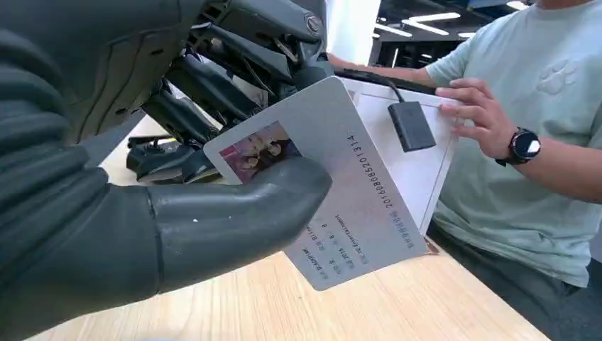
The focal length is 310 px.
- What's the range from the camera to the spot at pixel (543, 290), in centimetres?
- 57.1 centimetres
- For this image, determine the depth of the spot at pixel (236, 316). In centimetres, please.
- 30.5 centimetres
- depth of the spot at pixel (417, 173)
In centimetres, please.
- 50.2 centimetres
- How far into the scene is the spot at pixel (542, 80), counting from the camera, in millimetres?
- 524 millimetres
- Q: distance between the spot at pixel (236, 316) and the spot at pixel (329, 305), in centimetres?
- 10.5 centimetres
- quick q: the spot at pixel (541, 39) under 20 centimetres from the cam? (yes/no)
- No
